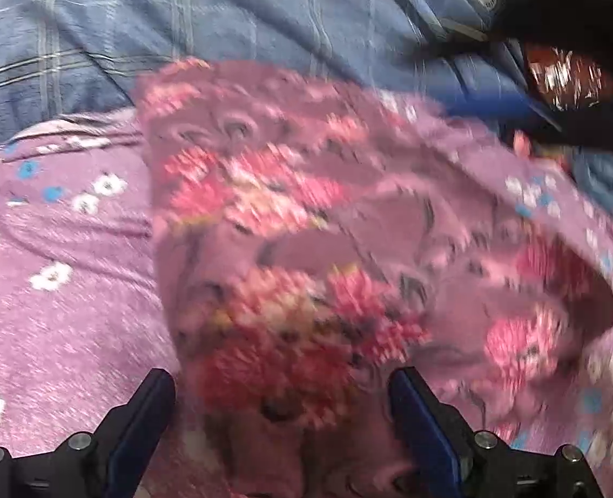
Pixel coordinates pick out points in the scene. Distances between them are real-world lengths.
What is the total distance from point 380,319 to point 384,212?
0.06 m

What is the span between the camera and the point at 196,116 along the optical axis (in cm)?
16.6

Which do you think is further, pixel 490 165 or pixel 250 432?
pixel 490 165

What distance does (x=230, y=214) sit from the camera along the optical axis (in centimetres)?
12.2

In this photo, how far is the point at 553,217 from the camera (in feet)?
0.96

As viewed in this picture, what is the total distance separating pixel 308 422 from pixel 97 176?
0.22 meters

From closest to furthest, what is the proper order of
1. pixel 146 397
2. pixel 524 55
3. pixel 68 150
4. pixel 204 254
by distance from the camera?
pixel 146 397 < pixel 204 254 < pixel 68 150 < pixel 524 55

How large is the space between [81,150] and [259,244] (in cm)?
22.3

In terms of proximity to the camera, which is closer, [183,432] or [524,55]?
[183,432]

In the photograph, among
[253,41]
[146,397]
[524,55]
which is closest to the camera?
[146,397]

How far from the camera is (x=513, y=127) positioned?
507mm

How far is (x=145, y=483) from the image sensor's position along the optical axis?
0.08 meters

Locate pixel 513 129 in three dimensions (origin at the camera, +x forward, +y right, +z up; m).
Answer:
(0.505, 0.386, 0.231)

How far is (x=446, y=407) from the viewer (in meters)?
0.08

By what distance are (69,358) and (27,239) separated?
0.276ft

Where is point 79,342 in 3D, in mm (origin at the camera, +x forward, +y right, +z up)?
(113, -96, -37)

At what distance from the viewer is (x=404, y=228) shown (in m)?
0.14

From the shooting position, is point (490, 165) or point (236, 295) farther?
point (490, 165)

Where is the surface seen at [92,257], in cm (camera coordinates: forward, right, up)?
(14.9, -11.2, -0.2)

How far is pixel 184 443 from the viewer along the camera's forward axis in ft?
0.32

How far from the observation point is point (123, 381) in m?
0.11

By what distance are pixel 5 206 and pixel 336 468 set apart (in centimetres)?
22.5

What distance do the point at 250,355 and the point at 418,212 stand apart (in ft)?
0.34
